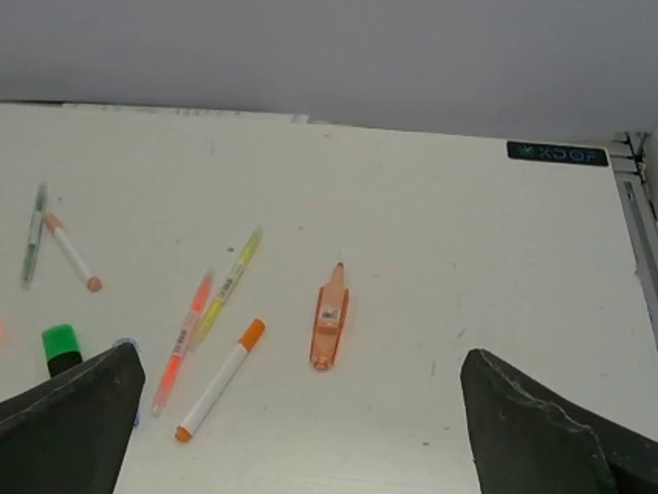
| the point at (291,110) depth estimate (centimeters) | 77.9 |
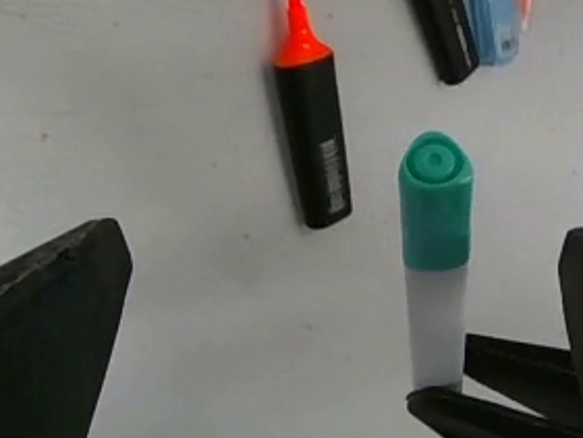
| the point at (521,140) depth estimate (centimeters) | 44.8 |
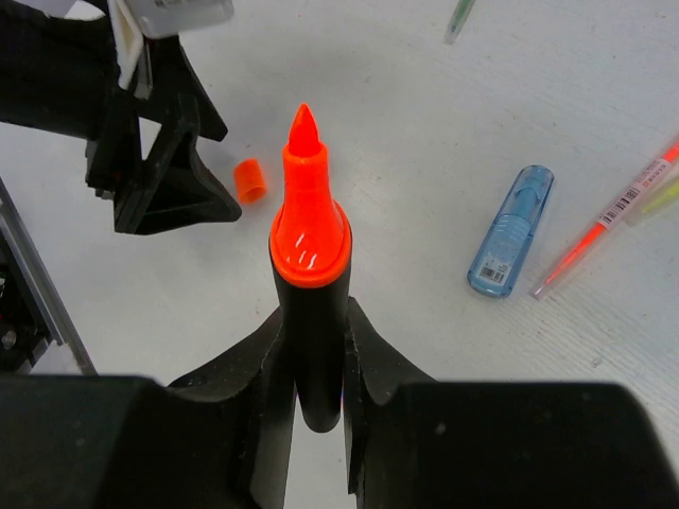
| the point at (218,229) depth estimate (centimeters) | 35.8 |
